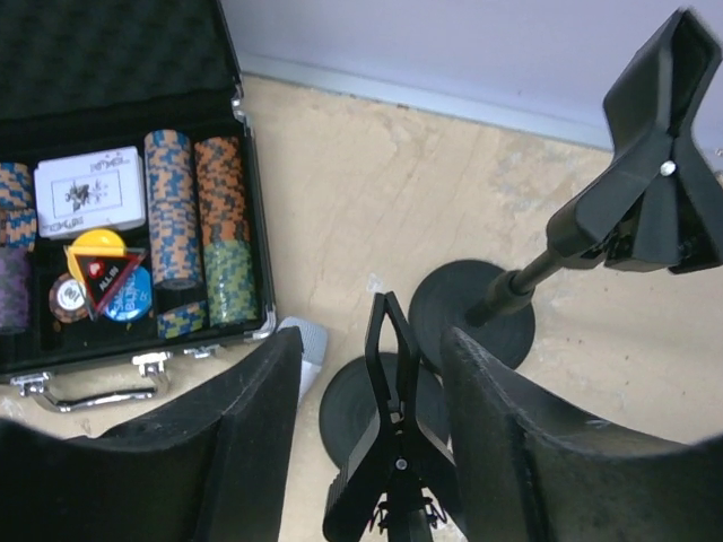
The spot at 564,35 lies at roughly 15 inches from the camera.
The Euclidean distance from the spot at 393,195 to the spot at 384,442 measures 13 inches.
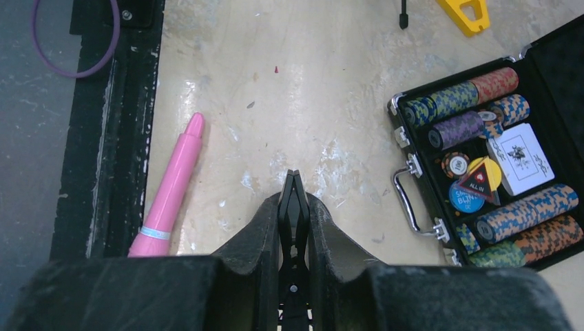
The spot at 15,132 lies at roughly 16 inches from the camera.
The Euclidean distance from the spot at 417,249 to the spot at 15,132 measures 23 inches.
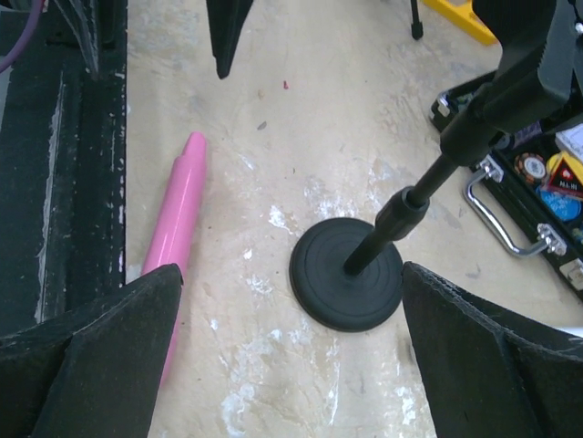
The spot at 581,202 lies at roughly 18 inches from the camera.
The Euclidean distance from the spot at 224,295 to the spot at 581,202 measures 16 inches.
